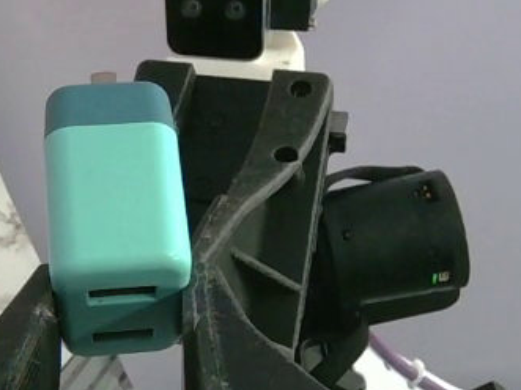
Input: How long does the plug measure from end to end, in centimetres? Tell me briefly.
Output: The physical length of the plug comes to roughly 5.5 centimeters.
Input: What's the grasp width for the plug, in centimetres? Tell me briefly.
Output: The width across the plug works out to 2.5 centimeters.
